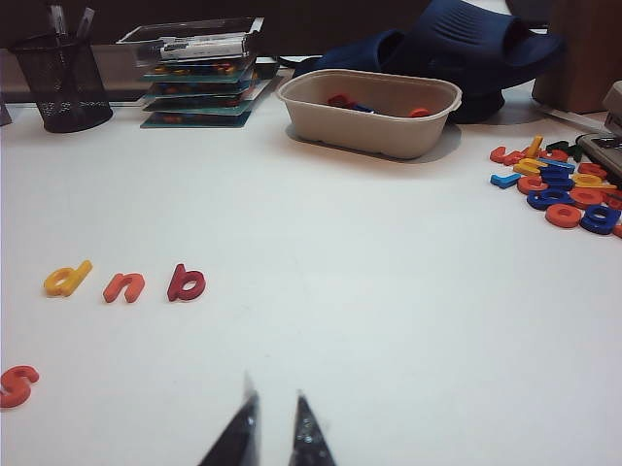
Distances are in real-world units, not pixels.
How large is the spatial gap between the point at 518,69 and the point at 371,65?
0.158 meters

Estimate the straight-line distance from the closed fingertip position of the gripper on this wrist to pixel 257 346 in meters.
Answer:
0.173

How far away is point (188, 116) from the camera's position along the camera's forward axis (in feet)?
1.794

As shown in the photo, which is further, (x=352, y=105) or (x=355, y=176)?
(x=352, y=105)

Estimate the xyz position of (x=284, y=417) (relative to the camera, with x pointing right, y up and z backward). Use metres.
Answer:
(-0.016, -0.095, -0.225)

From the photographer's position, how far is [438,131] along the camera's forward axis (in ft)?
1.407

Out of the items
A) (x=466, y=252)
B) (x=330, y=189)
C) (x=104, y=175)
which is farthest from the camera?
(x=104, y=175)

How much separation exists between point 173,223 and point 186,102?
243mm

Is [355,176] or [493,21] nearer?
[355,176]

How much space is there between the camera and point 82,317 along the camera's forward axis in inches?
11.43

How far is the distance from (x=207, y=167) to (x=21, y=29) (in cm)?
50.1

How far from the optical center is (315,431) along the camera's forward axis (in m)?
0.218

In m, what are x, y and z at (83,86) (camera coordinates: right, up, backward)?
(-0.287, 0.178, -0.546)

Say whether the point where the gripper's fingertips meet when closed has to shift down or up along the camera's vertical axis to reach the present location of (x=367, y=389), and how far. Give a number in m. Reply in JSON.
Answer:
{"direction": "down", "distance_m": 0.047}

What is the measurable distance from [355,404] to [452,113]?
377 mm

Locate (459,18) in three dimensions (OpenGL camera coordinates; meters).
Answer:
(0.151, 0.226, -0.471)

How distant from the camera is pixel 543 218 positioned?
350 mm

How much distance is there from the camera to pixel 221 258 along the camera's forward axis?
33.1 centimetres

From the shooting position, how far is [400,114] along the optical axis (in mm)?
506

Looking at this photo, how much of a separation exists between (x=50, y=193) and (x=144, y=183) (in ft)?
0.291

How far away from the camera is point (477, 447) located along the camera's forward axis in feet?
0.682

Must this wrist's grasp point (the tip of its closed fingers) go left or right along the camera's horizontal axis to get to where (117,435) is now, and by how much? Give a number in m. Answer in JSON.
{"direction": "left", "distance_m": 0.091}

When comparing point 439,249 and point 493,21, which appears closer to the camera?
point 439,249

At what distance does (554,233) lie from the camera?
33.4cm

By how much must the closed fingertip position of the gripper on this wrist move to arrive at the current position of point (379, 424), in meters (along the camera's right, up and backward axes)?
(0.040, -0.058, -0.123)

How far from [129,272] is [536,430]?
0.275 m

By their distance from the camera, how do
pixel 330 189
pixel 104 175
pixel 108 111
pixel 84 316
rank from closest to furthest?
pixel 84 316 < pixel 330 189 < pixel 104 175 < pixel 108 111
